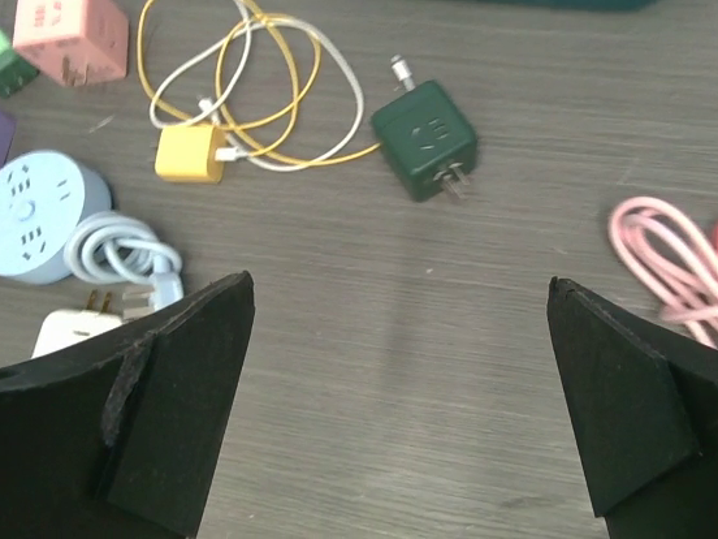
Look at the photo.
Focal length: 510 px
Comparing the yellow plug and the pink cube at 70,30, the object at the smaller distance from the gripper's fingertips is the yellow plug.
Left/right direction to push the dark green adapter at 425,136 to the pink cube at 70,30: left.
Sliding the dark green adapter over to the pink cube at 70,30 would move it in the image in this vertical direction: up.
